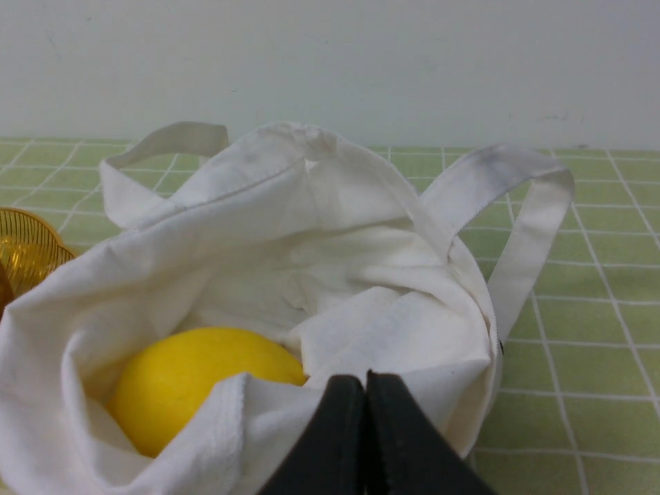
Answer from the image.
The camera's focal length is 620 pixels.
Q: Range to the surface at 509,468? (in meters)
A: I'd estimate 0.297 m.
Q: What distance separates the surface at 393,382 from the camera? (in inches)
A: Around 3.7 in.
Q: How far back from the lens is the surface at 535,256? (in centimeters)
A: About 34.4 cm.
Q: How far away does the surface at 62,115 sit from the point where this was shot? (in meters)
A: The camera is 0.612 m from the surface at 62,115.
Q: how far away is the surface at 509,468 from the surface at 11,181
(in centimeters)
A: Close to 45.0 cm.
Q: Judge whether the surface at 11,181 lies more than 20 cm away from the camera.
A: yes
